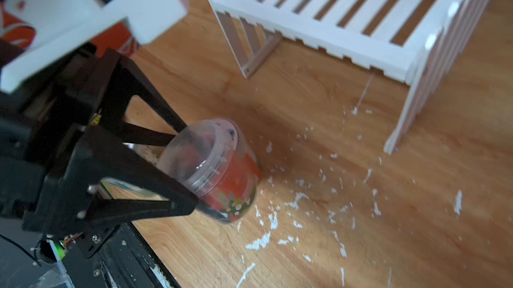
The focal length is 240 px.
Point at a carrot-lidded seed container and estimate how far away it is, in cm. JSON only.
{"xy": [208, 158], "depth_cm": 17.8}
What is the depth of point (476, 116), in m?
0.310
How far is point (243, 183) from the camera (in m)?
0.202
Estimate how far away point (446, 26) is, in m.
0.195
